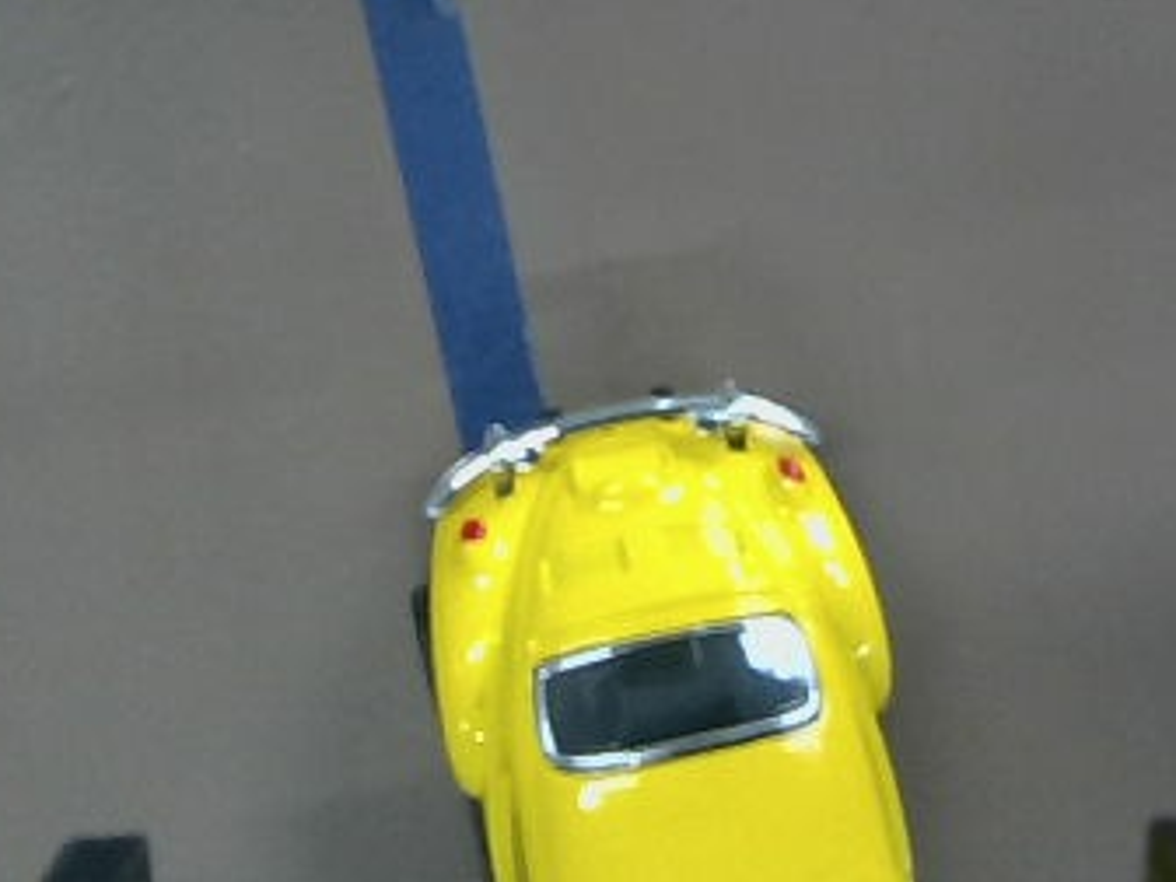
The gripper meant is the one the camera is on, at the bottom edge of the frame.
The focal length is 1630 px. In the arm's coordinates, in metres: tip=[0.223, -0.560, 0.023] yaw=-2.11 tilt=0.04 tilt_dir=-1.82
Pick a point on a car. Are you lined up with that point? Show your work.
Car: at (656, 617)
Going straight down, the gripper lands at: (637, 862)
Offset right in the picture ~ 0.002 m
Offset up in the picture ~ 0.023 m
Picture right, in the arm's axes = (cos(yaw), sin(yaw)) = (cos(-2.11), sin(-2.11)) = (-0.513, -0.858)
Picture up, in the arm's axes = (-sin(yaw), cos(yaw)) = (0.858, -0.513)
Move = offset right * picture right + offset up * picture up = 0.002 * (-0.513, -0.858) + 0.023 * (0.858, -0.513) = (0.019, -0.014) m
New position = tip + move = (0.223, -0.560) + (0.019, -0.014) = (0.242, -0.574) m
Length of the move = sqrt(0.019**2 + (-0.014)**2) = 0.024 m
Lined up (within 0.02 m)? 0.024 >= 0.02, so no
